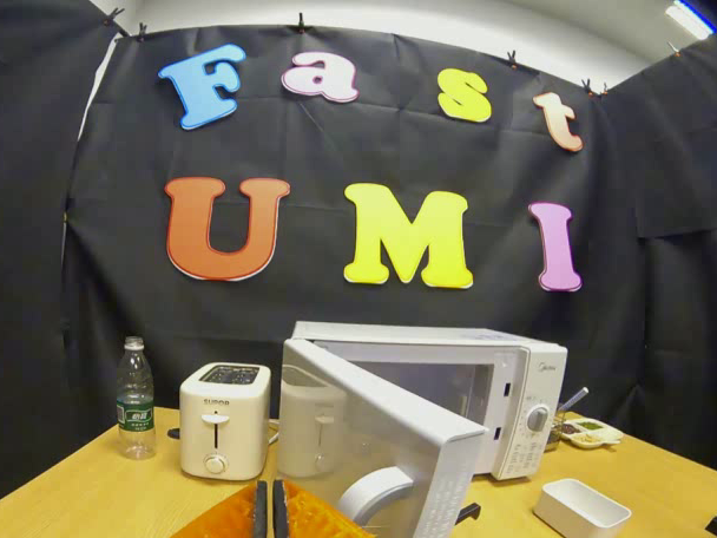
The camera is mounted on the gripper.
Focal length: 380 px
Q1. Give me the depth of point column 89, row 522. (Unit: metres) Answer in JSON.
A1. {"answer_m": 0.247}

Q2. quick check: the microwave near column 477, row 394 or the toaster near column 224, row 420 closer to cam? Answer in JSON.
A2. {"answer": "toaster"}

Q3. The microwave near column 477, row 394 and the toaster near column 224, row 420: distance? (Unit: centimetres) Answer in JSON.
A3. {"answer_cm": 36.7}

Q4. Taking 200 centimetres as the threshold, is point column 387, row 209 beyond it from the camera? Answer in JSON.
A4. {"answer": false}

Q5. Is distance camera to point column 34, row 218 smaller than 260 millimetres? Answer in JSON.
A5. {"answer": false}

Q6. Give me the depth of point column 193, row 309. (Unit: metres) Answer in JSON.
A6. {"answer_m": 0.813}

